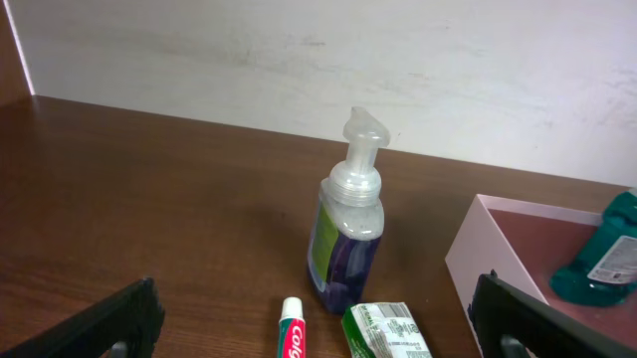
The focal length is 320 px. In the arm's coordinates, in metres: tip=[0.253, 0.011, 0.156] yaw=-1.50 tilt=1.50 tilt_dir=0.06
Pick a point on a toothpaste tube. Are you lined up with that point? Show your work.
Toothpaste tube: at (291, 322)
Spot straight below the gripper: below the image
Offset right in the image ~ 0.001 m
Offset up in the image ~ 0.095 m
Image right, in the arm's axes = (cos(yaw), sin(yaw)) = (cos(-1.50), sin(-1.50)) = (0.071, -0.997)
Image up, in the arm's axes = (-sin(yaw), cos(yaw)) = (0.997, 0.071)
Move = offset right * image right + offset up * image up = 0.001 * (0.071, -0.997) + 0.095 * (0.997, 0.071) = (0.095, 0.006) m
Target = tip + move = (0.253, 0.011) + (0.095, 0.006) = (0.348, 0.017) m
Length of the move = sqrt(0.095**2 + 0.006**2) = 0.095 m
Lined up (within 0.02 m)? 0.095 >= 0.02, so no
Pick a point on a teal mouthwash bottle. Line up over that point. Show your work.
Teal mouthwash bottle: at (595, 281)
Spot straight below the gripper: below the image
Offset right in the image ~ 0.301 m
Offset up in the image ~ 0.162 m
Image right, in the arm's axes = (cos(yaw), sin(yaw)) = (cos(-1.50), sin(-1.50)) = (0.071, -0.997)
Image up, in the arm's axes = (-sin(yaw), cos(yaw)) = (0.997, 0.071)
Move = offset right * image right + offset up * image up = 0.301 * (0.071, -0.997) + 0.162 * (0.997, 0.071) = (0.183, -0.289) m
Target = tip + move = (0.253, 0.011) + (0.183, -0.289) = (0.436, -0.278) m
Length of the move = sqrt(0.183**2 + (-0.289)**2) = 0.342 m
Already lined up (within 0.02 m)? 0.342 >= 0.02, so no
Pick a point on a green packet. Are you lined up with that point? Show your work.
Green packet: at (383, 334)
Spot straight below the gripper: below the image
Offset right in the image ~ 0.068 m
Offset up in the image ~ 0.083 m
Image right, in the arm's axes = (cos(yaw), sin(yaw)) = (cos(-1.50), sin(-1.50)) = (0.071, -0.997)
Image up, in the arm's axes = (-sin(yaw), cos(yaw)) = (0.997, 0.071)
Move = offset right * image right + offset up * image up = 0.068 * (0.071, -0.997) + 0.083 * (0.997, 0.071) = (0.088, -0.062) m
Target = tip + move = (0.253, 0.011) + (0.088, -0.062) = (0.341, -0.051) m
Length of the move = sqrt(0.088**2 + (-0.062)**2) = 0.108 m
Lined up (within 0.02 m)? 0.108 >= 0.02, so no
